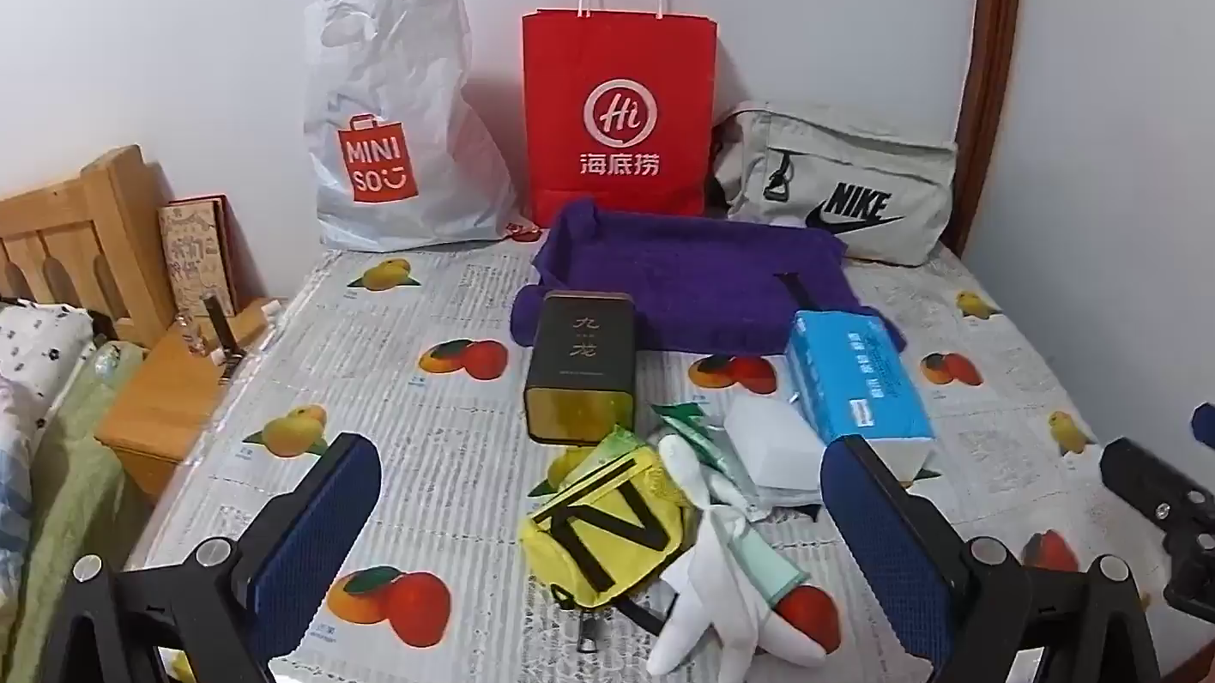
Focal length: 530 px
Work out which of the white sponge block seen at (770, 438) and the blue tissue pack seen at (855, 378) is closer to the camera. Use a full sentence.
Looking at the white sponge block seen at (770, 438) and the blue tissue pack seen at (855, 378), what sits nearer the lens is the white sponge block.
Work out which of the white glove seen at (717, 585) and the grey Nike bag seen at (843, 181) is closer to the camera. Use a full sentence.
Looking at the white glove seen at (717, 585) and the grey Nike bag seen at (843, 181), what sits nearer the lens is the white glove.
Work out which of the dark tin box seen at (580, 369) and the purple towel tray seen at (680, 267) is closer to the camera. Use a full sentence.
Looking at the dark tin box seen at (580, 369) and the purple towel tray seen at (680, 267), what sits nearer the lens is the dark tin box.
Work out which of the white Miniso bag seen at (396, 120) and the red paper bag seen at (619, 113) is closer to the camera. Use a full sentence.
Looking at the white Miniso bag seen at (396, 120) and the red paper bag seen at (619, 113), what sits nearer the lens is the white Miniso bag.
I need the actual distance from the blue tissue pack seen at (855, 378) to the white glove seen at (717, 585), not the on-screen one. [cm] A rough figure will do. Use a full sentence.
Measured point to point, the blue tissue pack seen at (855, 378) and the white glove seen at (717, 585) are 20 centimeters apart.
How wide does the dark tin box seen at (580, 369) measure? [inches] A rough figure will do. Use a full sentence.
From the image, the width of the dark tin box seen at (580, 369) is estimated at 3 inches.
